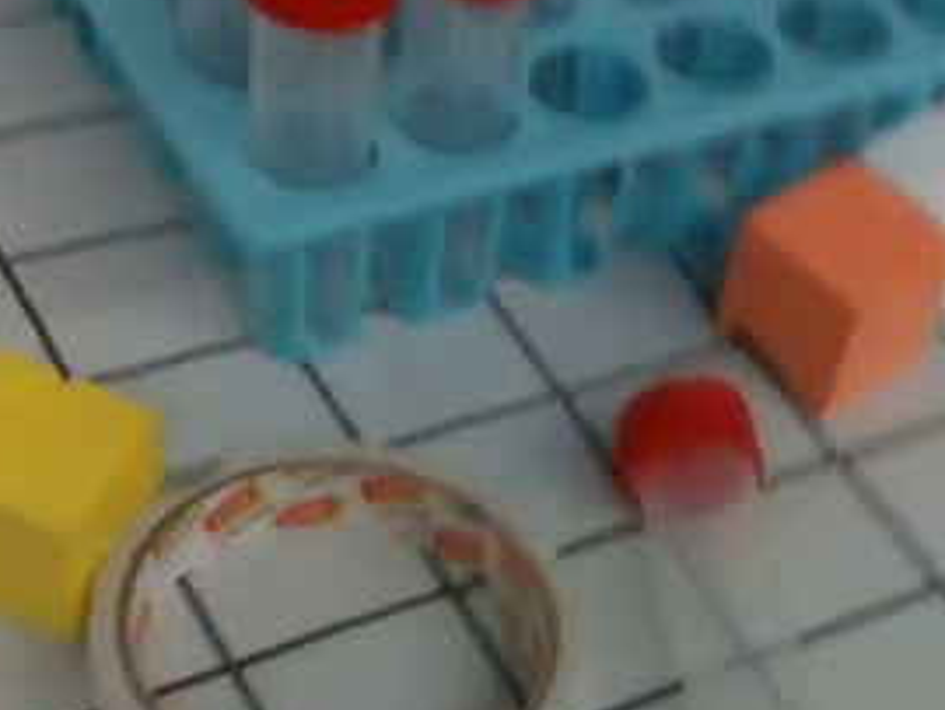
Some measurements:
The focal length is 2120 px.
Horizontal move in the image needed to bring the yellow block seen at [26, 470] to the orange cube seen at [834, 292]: right.
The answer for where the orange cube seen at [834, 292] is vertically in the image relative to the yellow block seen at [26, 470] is up.
